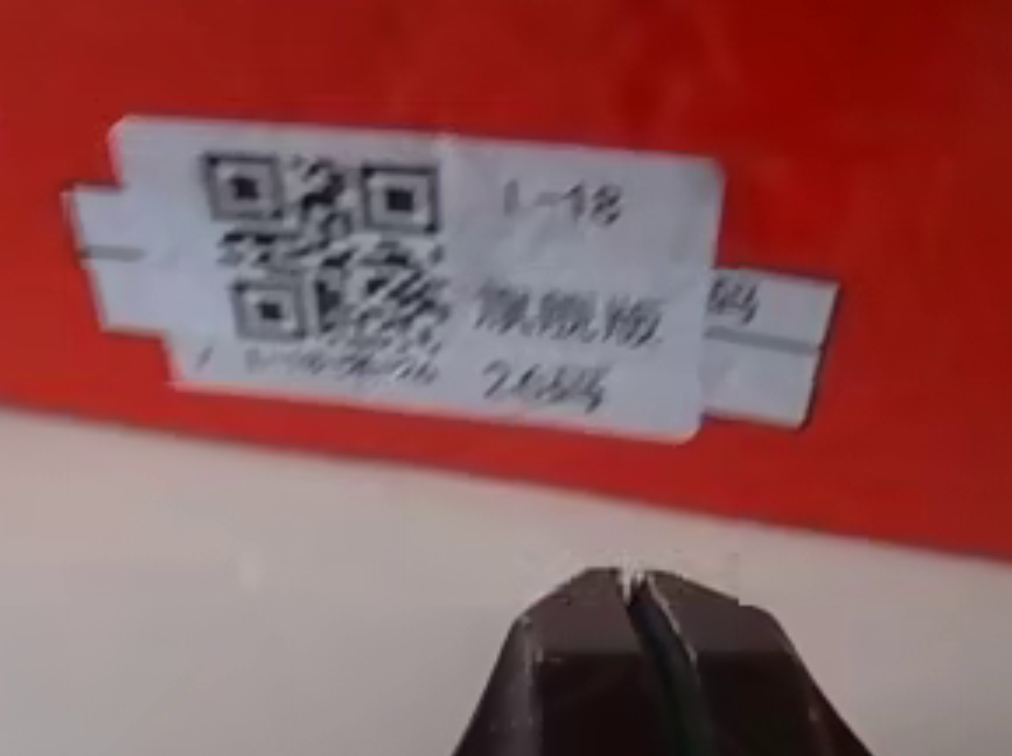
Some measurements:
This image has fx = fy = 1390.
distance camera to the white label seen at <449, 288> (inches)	4.9
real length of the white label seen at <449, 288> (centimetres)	7.0
